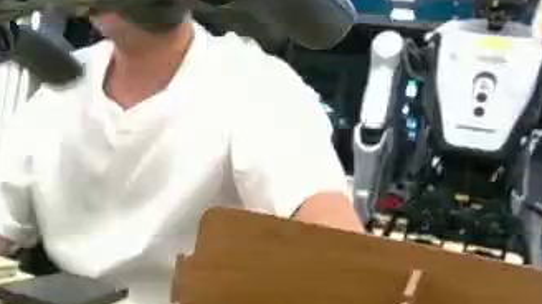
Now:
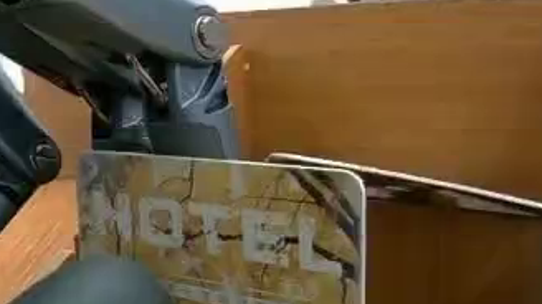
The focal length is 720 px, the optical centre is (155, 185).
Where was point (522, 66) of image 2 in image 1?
out of view
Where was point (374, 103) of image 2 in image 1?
out of view
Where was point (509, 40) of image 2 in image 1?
out of view
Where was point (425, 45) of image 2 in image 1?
out of view
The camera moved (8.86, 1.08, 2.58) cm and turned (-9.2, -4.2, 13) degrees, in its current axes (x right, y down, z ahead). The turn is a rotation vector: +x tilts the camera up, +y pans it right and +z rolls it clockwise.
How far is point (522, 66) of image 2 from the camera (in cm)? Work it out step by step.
In image 1: out of view, so can't triangulate
Depth by eye ≈ 20.0 cm
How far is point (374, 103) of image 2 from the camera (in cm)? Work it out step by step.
In image 1: out of view, so can't triangulate
Depth by eye ≈ 22.2 cm
